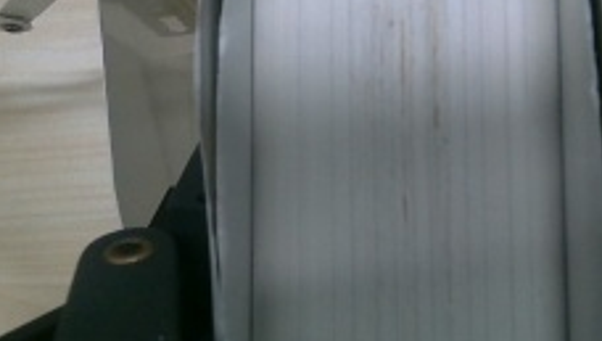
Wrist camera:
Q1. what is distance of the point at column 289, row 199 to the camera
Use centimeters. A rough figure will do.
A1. Roughly 7 centimeters from the viewpoint.

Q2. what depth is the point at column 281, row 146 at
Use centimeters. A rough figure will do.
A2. I'd say 7 centimeters.

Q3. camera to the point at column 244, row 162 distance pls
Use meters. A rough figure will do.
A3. I'd say 0.07 meters.

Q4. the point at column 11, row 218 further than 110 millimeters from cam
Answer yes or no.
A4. Yes

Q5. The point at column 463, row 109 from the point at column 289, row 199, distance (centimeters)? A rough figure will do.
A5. 2 centimeters or so.

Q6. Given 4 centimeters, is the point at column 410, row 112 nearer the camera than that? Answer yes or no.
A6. No

